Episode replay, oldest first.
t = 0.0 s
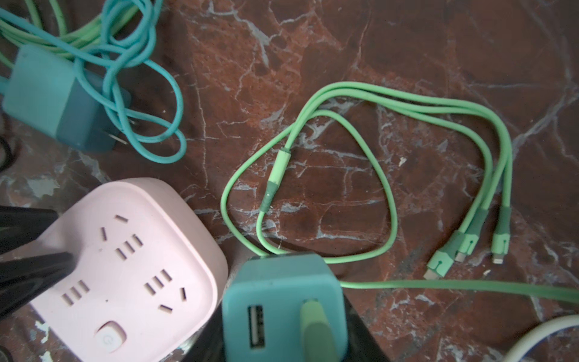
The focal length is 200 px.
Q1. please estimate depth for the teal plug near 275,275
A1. 2.8 inches

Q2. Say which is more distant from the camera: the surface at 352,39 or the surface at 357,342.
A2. The surface at 352,39

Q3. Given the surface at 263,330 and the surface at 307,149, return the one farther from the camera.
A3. The surface at 307,149

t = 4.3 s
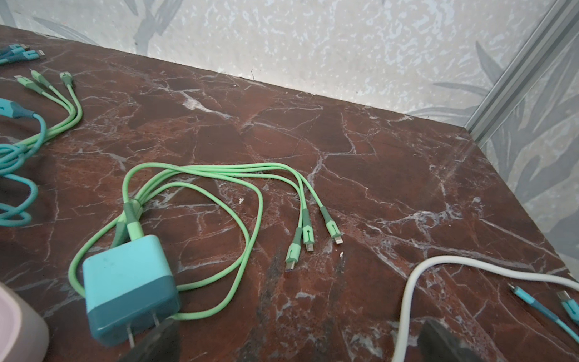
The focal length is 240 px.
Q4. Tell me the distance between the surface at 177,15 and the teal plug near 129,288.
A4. 15.8 inches

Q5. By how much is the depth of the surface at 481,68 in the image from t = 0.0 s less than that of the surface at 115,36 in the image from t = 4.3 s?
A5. 11.0 inches

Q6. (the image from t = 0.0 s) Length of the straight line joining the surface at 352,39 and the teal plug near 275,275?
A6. 5.6 inches

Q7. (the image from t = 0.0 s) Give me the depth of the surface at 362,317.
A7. 6.1 inches

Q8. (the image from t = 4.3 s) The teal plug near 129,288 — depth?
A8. 5.3 inches

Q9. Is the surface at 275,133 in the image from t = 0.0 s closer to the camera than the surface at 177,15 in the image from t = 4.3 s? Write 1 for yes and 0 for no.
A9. 1

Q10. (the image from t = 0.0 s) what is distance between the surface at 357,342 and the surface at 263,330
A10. 1.2 inches

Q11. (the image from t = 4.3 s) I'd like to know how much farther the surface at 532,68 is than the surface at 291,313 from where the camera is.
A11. 7.9 inches

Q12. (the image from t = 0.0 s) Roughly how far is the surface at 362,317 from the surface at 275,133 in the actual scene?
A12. 5.6 inches

